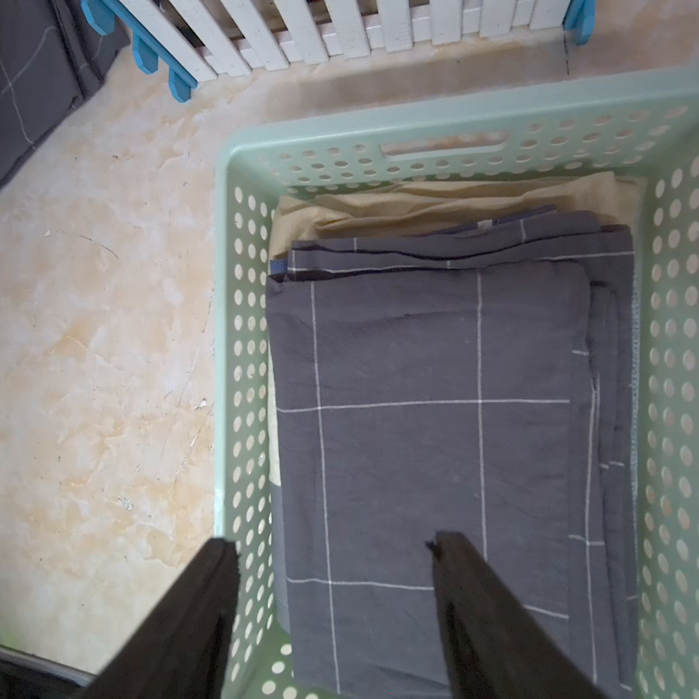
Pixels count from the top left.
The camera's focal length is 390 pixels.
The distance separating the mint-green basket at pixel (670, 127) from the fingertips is 246 mm.
